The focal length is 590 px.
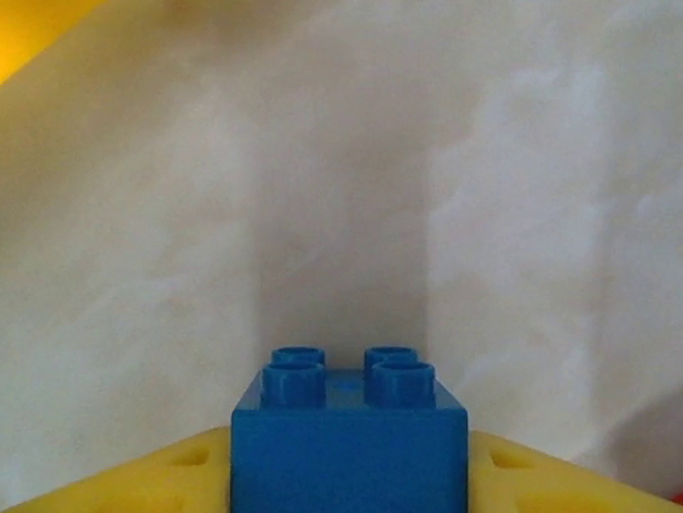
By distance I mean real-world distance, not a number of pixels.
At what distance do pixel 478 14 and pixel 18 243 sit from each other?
0.324 ft

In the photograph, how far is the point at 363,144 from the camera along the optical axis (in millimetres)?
112

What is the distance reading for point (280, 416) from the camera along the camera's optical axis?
3.03 inches

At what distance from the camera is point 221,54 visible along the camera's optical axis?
4.43 inches

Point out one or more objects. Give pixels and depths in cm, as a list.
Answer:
- blue brick (347, 467): 7.6 cm

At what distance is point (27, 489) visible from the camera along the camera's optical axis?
0.361ft

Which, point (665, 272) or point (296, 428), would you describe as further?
point (665, 272)

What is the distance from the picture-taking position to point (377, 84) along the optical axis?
0.370 feet

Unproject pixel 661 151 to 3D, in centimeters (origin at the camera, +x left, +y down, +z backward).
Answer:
(-6.2, -2.0, -11.3)

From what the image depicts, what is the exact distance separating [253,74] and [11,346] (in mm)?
69

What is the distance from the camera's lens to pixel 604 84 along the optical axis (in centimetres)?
11.3

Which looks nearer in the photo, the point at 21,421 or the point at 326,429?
the point at 326,429

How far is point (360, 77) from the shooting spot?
11.3 cm

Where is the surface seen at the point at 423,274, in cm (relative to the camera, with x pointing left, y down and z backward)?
(-1.6, 0.3, -11.2)

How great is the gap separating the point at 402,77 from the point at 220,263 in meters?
0.050

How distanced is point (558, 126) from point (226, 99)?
2.52 inches

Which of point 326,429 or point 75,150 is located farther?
point 75,150

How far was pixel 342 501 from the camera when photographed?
0.250 ft
